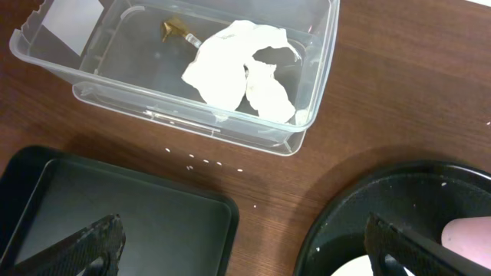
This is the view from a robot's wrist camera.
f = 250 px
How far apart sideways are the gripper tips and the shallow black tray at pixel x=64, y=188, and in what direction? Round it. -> 23 cm left.
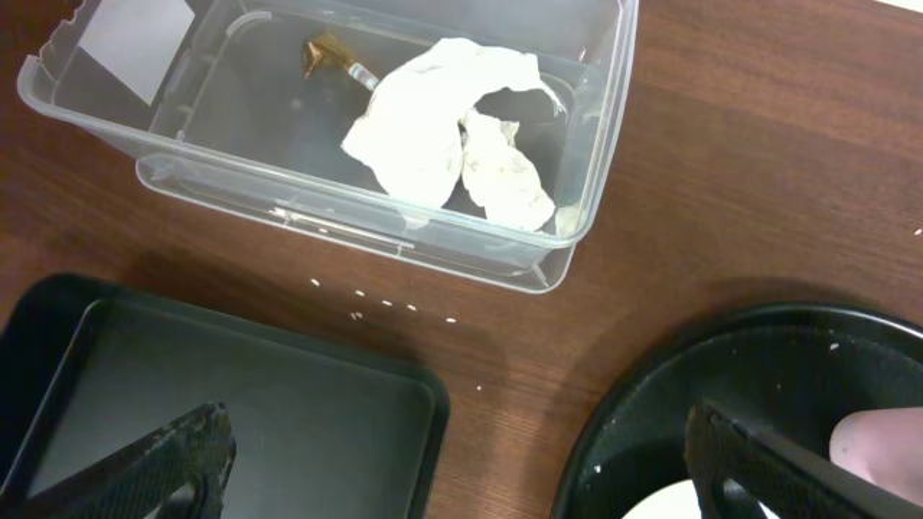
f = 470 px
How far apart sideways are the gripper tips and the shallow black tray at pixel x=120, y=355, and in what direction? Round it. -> 23 cm left.
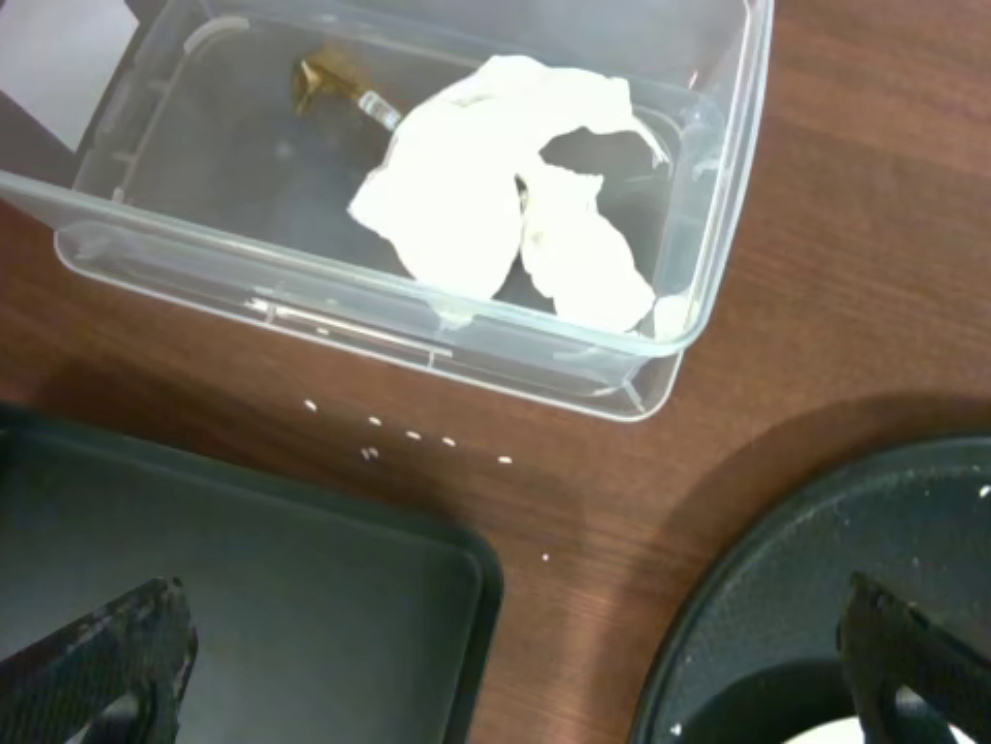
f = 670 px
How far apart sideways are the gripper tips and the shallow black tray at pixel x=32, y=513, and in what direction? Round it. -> 23 cm left.
